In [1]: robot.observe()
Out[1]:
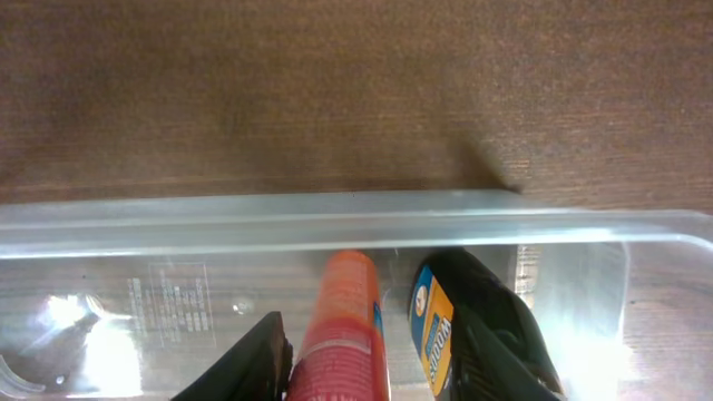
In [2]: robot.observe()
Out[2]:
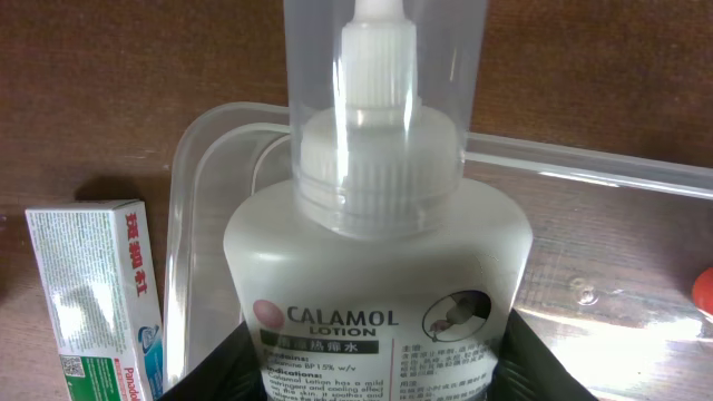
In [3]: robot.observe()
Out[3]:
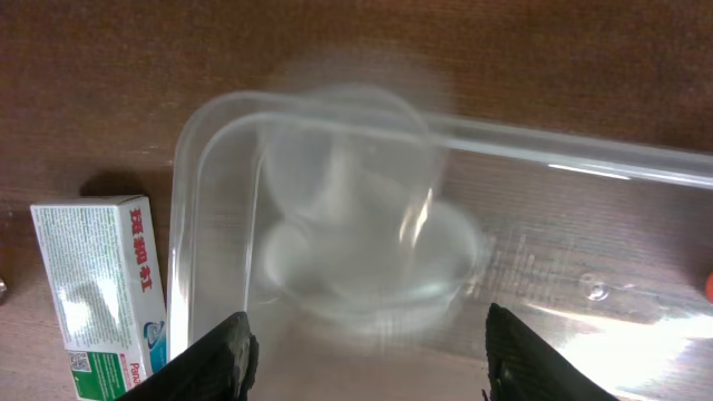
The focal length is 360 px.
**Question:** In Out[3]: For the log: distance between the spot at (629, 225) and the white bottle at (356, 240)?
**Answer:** 13 cm

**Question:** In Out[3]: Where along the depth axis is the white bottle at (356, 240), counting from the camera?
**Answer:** 19 cm

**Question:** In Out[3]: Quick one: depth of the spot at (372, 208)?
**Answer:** 19 cm

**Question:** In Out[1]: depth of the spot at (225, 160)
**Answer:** 18 cm

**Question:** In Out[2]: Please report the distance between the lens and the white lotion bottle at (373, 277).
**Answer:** 6 cm

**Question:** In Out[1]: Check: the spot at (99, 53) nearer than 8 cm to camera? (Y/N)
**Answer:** N

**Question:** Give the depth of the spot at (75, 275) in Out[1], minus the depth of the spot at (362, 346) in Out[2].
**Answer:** 12 cm

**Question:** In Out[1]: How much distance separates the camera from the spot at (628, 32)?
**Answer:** 17 cm

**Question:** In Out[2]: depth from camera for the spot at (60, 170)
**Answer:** 21 cm

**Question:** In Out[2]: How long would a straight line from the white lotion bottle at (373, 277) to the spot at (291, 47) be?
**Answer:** 15 cm

